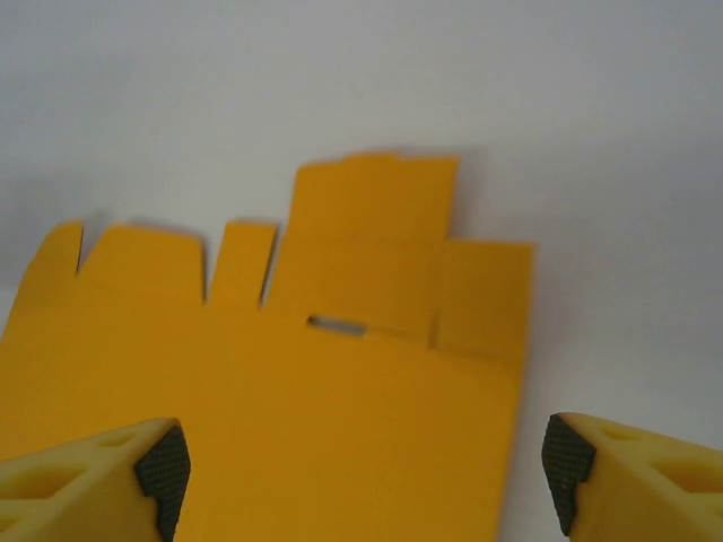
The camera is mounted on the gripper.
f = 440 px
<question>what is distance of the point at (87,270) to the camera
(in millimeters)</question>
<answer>304 mm.</answer>
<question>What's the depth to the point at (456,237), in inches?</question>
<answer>8.2 in.</answer>
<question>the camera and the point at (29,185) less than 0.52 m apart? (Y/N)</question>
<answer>Y.</answer>
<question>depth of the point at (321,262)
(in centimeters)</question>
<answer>23.2 cm.</answer>
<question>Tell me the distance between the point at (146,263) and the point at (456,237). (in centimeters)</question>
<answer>19.8 cm.</answer>
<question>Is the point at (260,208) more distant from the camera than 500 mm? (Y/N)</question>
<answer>N.</answer>
